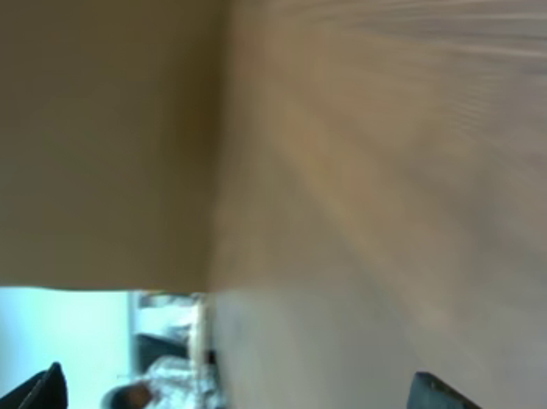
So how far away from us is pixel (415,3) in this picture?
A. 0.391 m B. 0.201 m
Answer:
B
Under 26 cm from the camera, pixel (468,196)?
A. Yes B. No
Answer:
A
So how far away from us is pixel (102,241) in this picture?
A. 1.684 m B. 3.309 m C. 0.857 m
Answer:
C
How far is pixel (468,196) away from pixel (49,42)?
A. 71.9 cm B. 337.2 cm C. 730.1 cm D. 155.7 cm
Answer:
A
